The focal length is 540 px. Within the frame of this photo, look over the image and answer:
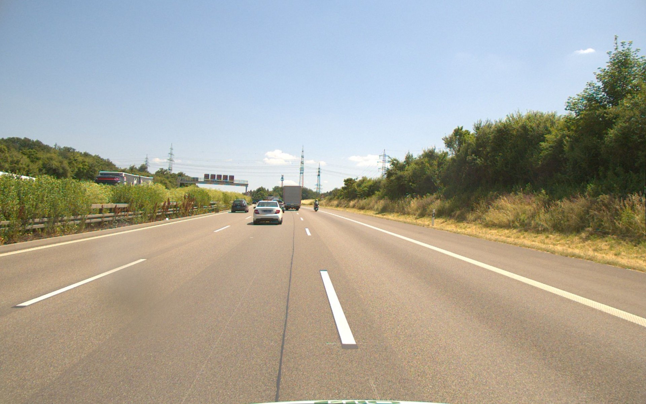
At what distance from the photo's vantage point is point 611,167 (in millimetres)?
25625

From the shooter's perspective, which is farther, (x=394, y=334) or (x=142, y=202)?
(x=142, y=202)

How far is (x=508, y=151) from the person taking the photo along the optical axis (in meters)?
37.9

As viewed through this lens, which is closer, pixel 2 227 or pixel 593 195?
pixel 2 227

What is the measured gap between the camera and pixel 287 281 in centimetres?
1022

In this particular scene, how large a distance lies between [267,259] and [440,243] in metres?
8.43

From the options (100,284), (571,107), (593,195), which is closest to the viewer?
(100,284)

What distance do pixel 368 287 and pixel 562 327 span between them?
11.9ft

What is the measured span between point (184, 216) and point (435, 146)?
94.2 ft

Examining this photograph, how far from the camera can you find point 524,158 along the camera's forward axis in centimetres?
3598

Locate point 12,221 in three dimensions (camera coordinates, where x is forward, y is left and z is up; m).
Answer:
(16.70, 9.69, -0.65)

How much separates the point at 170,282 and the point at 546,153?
27086mm

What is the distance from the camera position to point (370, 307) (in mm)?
7867

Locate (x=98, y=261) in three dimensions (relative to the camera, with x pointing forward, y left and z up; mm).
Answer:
(13410, 5674, -1467)

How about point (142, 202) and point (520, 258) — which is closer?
point (520, 258)

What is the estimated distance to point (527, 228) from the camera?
26.9 meters

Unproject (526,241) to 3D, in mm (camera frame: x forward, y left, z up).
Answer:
(21721, -7914, -1627)

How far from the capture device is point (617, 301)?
28.8 feet

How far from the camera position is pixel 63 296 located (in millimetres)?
8503

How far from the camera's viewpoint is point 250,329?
254 inches

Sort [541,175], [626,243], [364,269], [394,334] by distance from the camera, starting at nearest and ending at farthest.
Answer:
[394,334] → [364,269] → [626,243] → [541,175]

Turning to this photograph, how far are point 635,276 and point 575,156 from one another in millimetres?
17806

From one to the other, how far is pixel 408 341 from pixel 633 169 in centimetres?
2424
